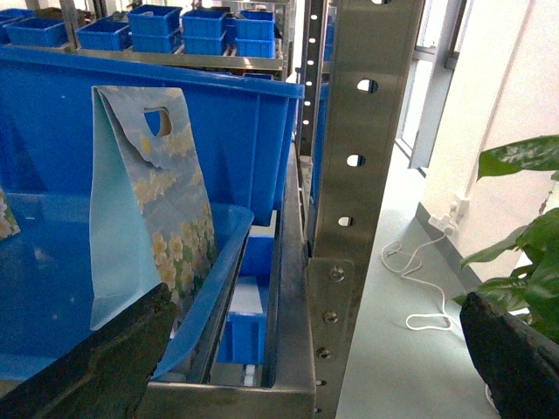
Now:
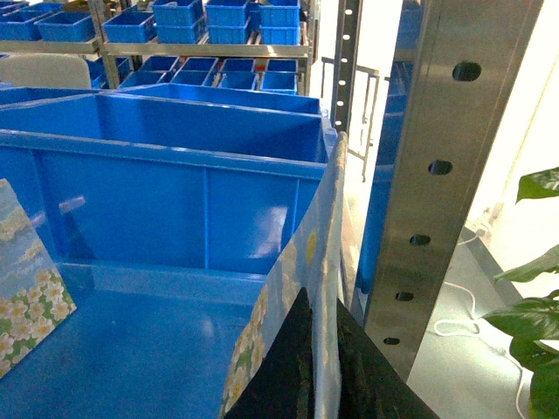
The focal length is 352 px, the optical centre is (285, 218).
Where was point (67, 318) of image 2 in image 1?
[9, 238]
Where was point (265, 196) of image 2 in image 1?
[223, 115]
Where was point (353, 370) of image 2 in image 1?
on the gripper
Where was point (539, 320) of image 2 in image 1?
[502, 296]
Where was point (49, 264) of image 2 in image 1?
out of view
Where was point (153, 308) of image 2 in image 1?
hidden
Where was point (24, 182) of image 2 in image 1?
out of view
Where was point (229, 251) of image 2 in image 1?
hidden
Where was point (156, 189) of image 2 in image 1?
hidden
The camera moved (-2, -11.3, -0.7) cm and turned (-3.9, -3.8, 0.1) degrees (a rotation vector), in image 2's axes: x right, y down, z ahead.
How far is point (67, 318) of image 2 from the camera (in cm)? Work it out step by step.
Match in image 1: (9, 238)
Lens distortion: small
With the camera's turn undone = (9, 238) rotated by (3.9, 3.8, -0.1) degrees = (45, 214)
Shift in y = 214 - 318 = -104 px
Pixels from centre = 214 - 218 = -4 px
Depth = (focal length × move down - pixels from centre × move ahead) / shift = (352 × (-11.3) - (-4) × (-0.7)) / (-104) = (-3977.6 - 2.8) / (-104) = -3980.4 / (-104) = 38.3 cm
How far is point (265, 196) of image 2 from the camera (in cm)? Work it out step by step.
Match in image 1: (223, 115)
Lens distortion: small
With the camera's turn undone = (223, 115) rotated by (3.9, 3.8, -0.1) degrees = (246, 90)
Shift in y = 90 - 196 = -106 px
Pixels from centre = 90 - 218 = -128 px
Depth = (focal length × move down - pixels from centre × move ahead) / shift = (352 × (-11.3) - (-128) × (-0.7)) / (-106) = (-3977.6 - 89.6) / (-106) = -4067.2 / (-106) = 38.4 cm
